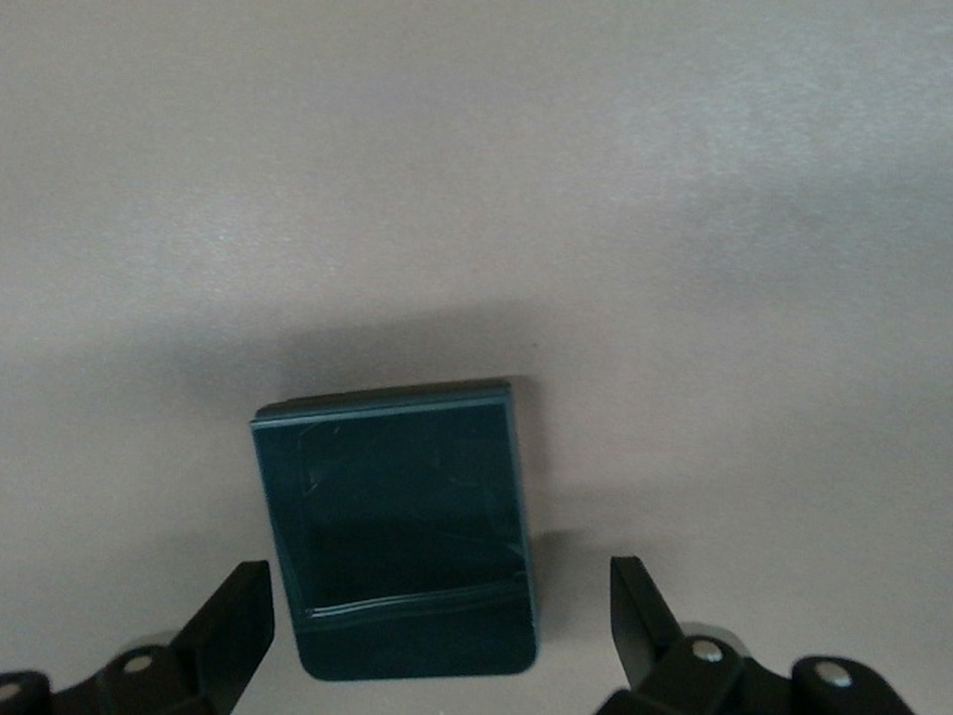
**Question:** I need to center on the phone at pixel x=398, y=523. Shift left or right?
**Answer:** left

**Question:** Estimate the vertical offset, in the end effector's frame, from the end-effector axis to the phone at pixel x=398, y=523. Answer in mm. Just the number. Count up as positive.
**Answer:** 16

